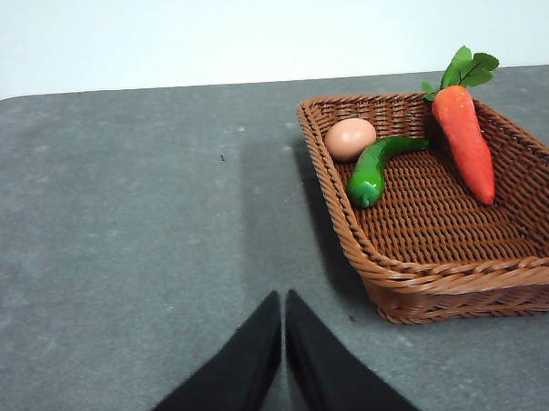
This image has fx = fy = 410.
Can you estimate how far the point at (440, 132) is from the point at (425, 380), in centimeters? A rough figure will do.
29 cm.
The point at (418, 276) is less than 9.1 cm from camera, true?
No.
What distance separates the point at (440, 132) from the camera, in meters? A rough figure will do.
0.45 m.
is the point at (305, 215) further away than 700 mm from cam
No.
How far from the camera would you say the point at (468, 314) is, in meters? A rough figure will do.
0.26 m.
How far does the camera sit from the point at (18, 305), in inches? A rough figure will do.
12 in.
